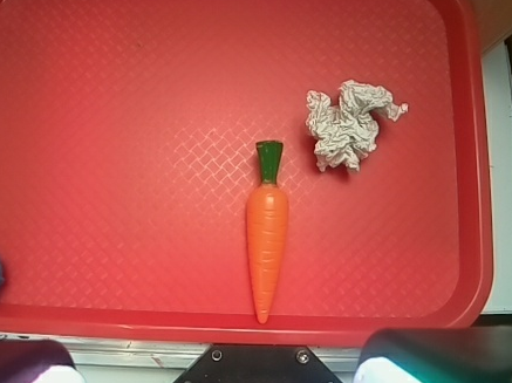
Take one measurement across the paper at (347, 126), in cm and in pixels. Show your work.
True span ~ 7.2 cm
Endpoints: (313, 136), (407, 111)
Apparent span = sqrt((407 - 313)**2 + (136 - 111)**2) = 97 px
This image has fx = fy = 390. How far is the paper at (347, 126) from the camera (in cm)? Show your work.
Depth = focal length * true span / apparent span = 390 * 7.2 / 97 = 28.9 cm
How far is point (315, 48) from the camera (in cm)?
30.7
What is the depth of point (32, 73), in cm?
31.1
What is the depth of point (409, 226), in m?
0.290
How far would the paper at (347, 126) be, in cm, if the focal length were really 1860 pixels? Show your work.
Depth = focal length * true span / apparent span = 1860 * 7.2 / 97 = 138.1 cm
